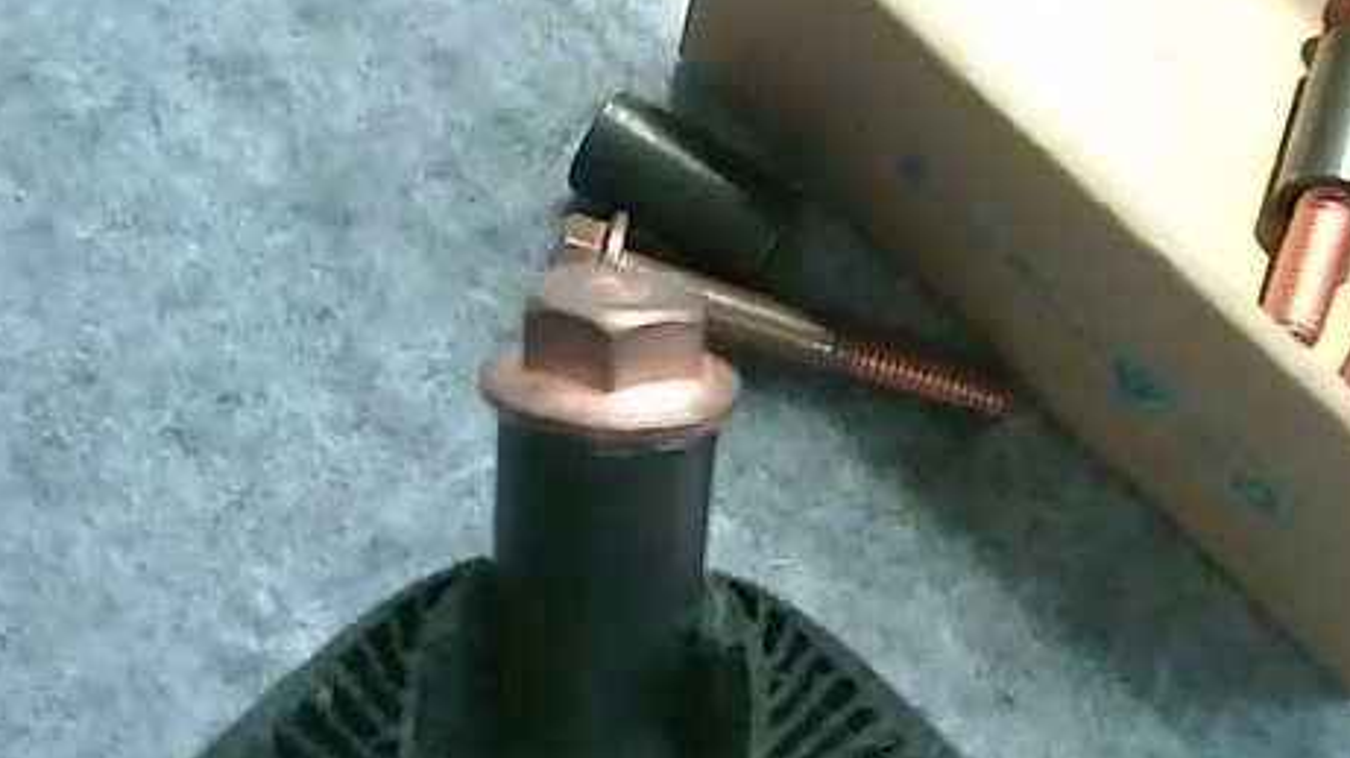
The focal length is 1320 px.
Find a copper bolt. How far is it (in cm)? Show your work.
Position in the image: (751, 320)
Edges: (563, 232), (967, 411)
Apparent span = √((967 − 563)² + (411 − 232)²) = 442 px
Real span ≈ 7.0 cm
Distance from the camera = focal length × real span / apparent span = 1320 × 7.0 / 442 = 20.9 cm
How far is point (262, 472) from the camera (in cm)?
19.6
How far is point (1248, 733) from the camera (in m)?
0.202
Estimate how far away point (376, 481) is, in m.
0.198
